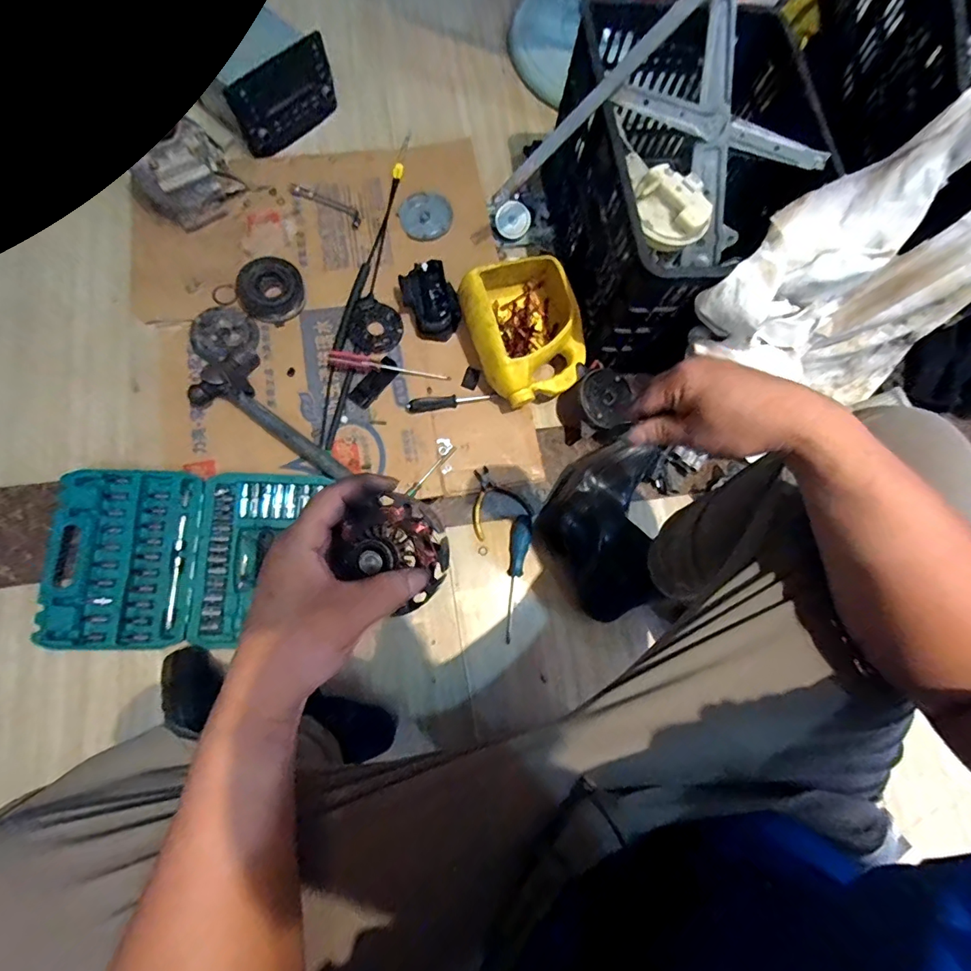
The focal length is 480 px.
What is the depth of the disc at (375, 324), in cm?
81.9
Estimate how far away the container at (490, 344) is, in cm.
78.9
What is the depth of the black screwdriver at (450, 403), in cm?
80.5
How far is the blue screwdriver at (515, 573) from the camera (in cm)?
75.0
